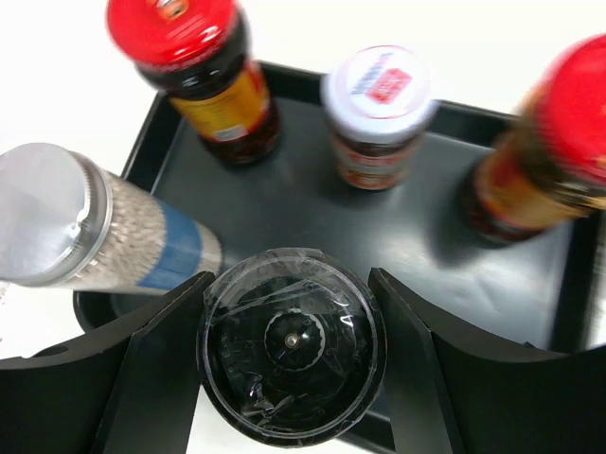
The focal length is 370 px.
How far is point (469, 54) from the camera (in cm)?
29.9
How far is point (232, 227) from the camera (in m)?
0.291
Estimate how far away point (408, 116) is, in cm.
19.2
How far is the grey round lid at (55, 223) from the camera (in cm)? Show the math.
Real span ≈ 5.5 cm
Edges: (55, 146), (55, 283)
Apparent span = 283 − 146 = 137 px
Depth = focal length × real span / apparent span = 370 × 5.5 / 137 = 14.9 cm
